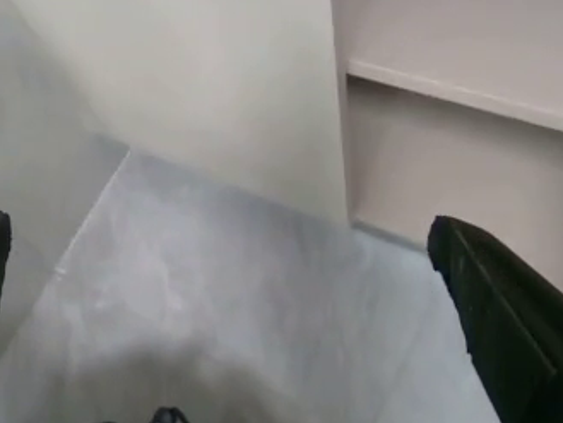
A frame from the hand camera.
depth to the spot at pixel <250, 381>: 0.79 metres
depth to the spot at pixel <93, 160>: 0.86 metres
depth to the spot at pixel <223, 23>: 0.43 metres
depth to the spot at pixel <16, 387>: 0.84 metres
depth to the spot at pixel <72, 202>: 0.86 metres
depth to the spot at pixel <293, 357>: 0.80 metres
